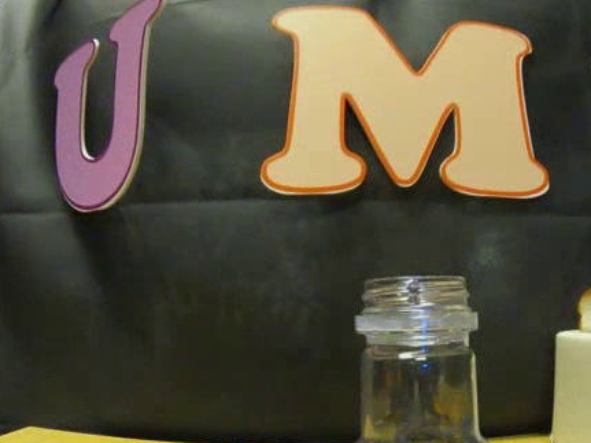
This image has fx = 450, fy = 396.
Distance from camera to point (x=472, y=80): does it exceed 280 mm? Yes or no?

yes

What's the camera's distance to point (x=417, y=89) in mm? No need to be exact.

514 mm

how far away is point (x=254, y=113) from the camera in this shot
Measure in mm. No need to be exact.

544 mm

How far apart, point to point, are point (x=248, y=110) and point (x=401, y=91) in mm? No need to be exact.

187 mm

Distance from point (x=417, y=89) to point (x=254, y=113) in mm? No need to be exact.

201 mm

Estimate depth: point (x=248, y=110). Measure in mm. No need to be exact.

546 mm

